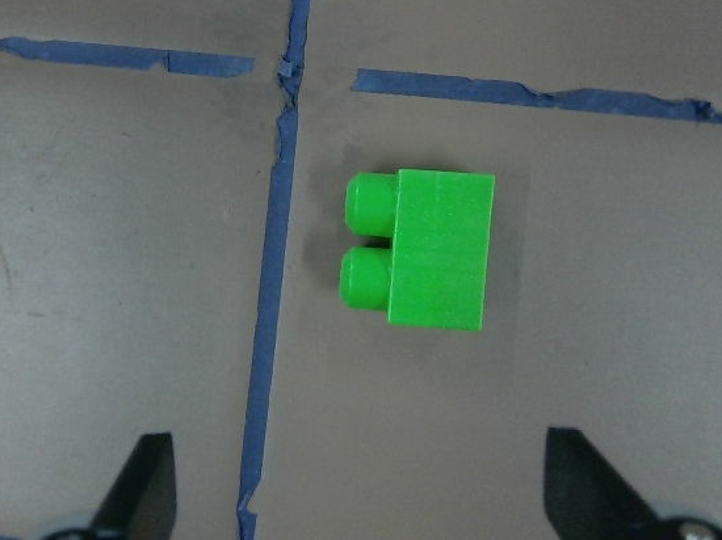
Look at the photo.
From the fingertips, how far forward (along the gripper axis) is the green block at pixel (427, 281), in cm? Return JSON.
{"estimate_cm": 8.4}

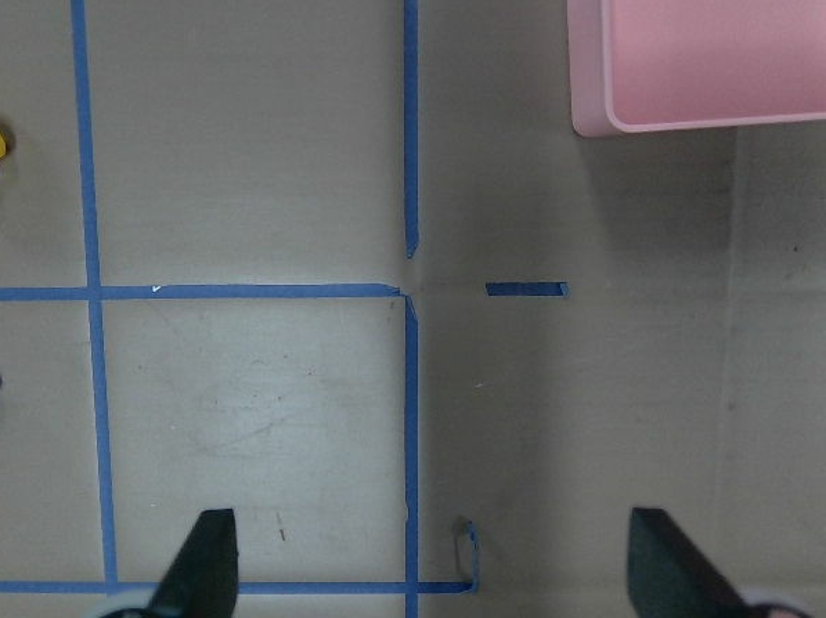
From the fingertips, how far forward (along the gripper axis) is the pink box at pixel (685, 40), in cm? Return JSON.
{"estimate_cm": 32.4}

